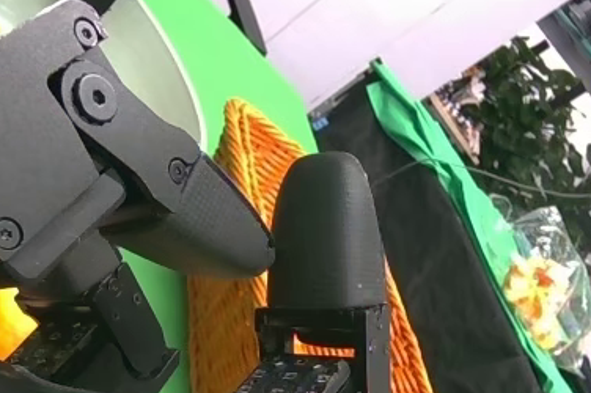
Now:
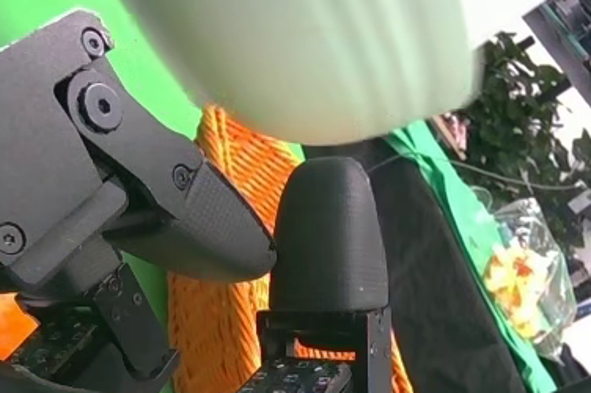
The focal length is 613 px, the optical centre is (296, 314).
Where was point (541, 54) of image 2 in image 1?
[555, 58]
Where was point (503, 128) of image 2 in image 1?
[516, 132]
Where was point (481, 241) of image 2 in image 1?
[500, 250]
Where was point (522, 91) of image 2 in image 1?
[536, 96]
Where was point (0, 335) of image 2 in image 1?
hidden
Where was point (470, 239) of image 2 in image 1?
[489, 248]
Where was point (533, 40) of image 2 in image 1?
[547, 44]
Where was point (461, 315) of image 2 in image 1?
[480, 326]
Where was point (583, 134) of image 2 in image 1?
out of view
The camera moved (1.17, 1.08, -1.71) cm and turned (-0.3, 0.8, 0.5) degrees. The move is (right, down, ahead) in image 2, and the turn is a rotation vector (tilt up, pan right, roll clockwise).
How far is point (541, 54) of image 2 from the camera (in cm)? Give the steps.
Match in image 1: (555, 58)
Lens distortion: small
Corrected for the turn = (555, 58) rotated by (0.3, -0.8, -0.5) degrees = (543, 54)
Parallax in x = 543 - 541 = 2 px, too small to triangulate
Estimated depth ≈ 493.9 cm
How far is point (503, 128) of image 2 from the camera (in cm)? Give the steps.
Match in image 1: (516, 132)
Lens distortion: small
Corrected for the turn = (516, 132) rotated by (0.3, -0.8, -0.5) degrees = (505, 128)
Parallax in x = 505 - 503 = 2 px, too small to triangulate
Estimated depth ≈ 464.6 cm
